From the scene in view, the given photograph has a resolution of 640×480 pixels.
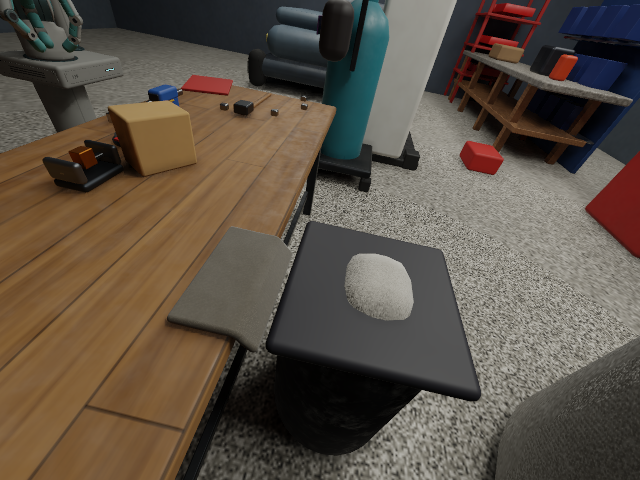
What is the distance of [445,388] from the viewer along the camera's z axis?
0.541 m

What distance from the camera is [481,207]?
2.601 metres

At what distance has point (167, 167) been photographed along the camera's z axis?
2.675ft

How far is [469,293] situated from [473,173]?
6.809ft

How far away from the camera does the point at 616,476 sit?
60.1 centimetres

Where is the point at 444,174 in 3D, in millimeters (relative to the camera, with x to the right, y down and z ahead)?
(1421, -747, 3060)

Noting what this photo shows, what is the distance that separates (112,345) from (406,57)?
2.801 m

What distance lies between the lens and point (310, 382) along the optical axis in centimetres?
66.3

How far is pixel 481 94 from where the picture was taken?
16.388ft

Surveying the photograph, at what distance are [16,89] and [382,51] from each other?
4.072 metres

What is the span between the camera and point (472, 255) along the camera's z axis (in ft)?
6.609

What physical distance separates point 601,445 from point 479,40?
7602 millimetres

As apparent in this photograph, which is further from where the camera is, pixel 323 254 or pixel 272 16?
pixel 272 16

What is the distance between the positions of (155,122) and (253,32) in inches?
299.14

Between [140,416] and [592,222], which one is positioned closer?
[140,416]

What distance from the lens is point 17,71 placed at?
1057mm

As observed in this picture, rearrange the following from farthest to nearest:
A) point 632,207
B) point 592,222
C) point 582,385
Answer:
1. point 592,222
2. point 632,207
3. point 582,385

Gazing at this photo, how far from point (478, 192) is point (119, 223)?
311.8cm

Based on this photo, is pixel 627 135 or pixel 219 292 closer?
pixel 219 292

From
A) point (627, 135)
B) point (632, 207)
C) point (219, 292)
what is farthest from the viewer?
point (627, 135)

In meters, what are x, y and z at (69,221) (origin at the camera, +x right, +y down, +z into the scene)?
(-0.570, -0.042, 0.611)

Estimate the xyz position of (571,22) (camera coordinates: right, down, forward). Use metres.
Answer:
(3.645, -3.152, 3.887)

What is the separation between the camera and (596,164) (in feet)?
13.892
